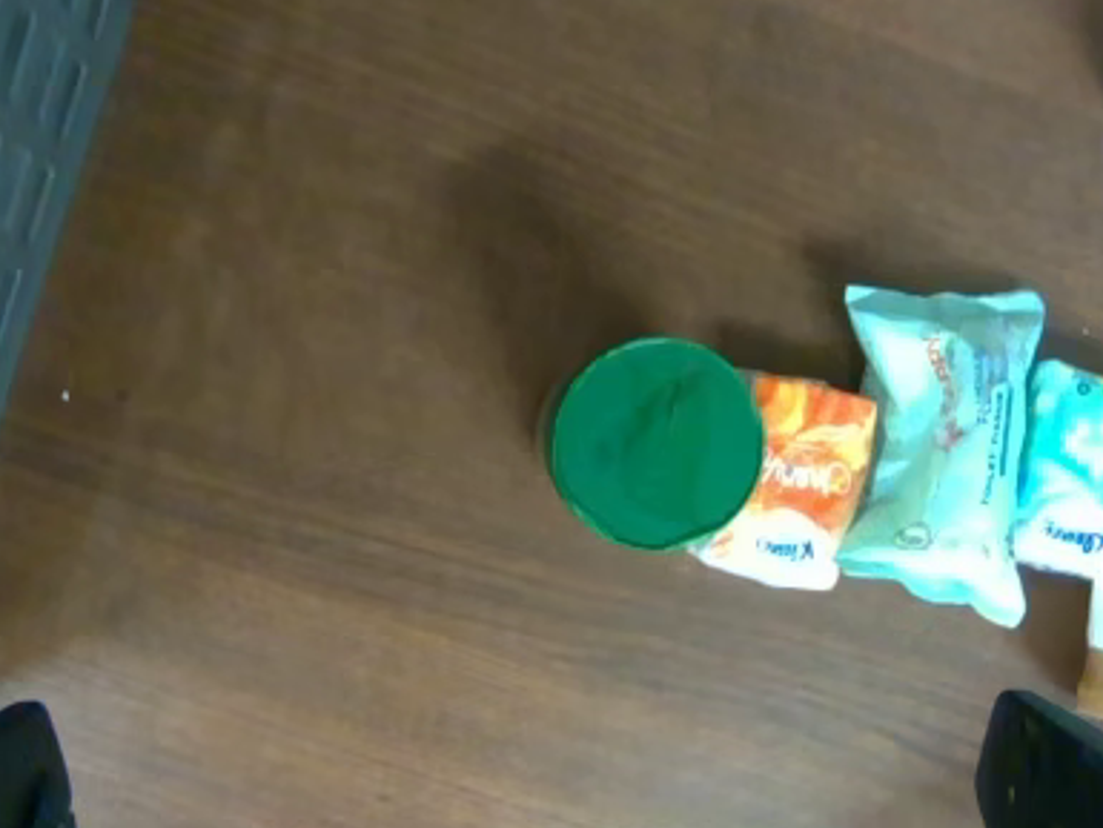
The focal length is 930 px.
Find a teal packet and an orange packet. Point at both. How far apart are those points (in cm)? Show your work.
Teal packet: pixel (949, 345), depth ~ 33.7 cm
Orange packet: pixel (772, 548), depth ~ 34.4 cm
Offset across the image ~ 9.8 cm
Depth offset = 34.4 - 33.7 = 0.7 cm
Total distance = sqrt(offset across the image**2 + depth offset**2) = sqrt(9.8**2 + 0.7**2) = 9.8 cm
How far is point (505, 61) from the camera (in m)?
0.37
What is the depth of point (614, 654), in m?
0.37
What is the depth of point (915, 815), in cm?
37.7
